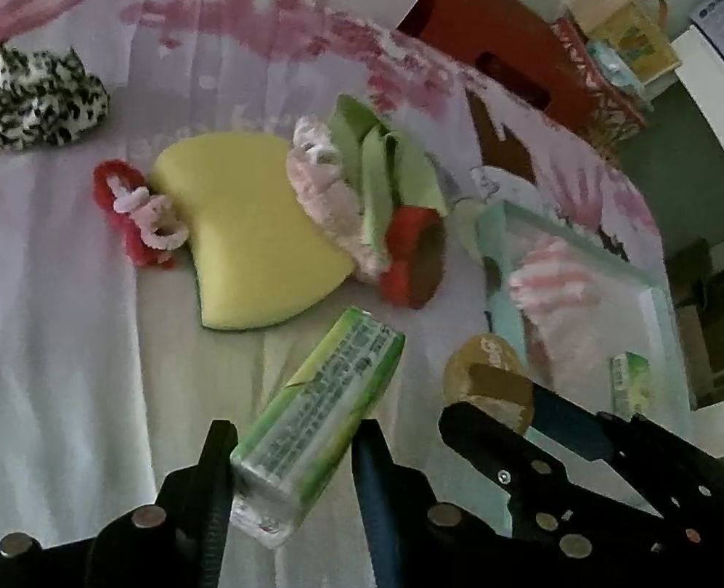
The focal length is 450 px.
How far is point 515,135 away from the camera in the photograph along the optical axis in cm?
44.4

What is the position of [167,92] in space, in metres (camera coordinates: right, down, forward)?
(-0.115, -0.127, 0.237)

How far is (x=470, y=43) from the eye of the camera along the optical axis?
50.3cm

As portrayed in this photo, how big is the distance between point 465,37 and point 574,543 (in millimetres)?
576

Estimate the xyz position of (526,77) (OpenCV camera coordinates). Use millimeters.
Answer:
(245, -307, 557)

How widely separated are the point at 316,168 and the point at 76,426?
155mm

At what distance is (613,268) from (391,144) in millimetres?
307

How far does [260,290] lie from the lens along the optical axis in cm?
18.9

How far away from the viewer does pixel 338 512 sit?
0.197m

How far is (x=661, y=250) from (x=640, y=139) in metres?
0.687

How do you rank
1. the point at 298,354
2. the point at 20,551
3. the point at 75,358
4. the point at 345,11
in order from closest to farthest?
1. the point at 20,551
2. the point at 75,358
3. the point at 298,354
4. the point at 345,11

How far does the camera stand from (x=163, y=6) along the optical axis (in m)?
0.267

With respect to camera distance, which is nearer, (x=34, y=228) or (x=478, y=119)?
(x=34, y=228)

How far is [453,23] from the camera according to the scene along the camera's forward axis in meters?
0.479

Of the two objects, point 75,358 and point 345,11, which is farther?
point 345,11

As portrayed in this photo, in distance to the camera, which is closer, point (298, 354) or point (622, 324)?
point (298, 354)

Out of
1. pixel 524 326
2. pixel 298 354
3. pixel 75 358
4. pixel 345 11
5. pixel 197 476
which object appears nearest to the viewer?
pixel 197 476

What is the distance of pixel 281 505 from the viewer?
9.4 cm

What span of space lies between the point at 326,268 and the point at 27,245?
144 mm

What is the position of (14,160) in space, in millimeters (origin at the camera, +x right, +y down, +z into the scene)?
(-174, -73, 171)

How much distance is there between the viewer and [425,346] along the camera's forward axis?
26.4 centimetres

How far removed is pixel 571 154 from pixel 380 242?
0.420 metres

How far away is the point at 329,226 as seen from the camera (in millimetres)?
200
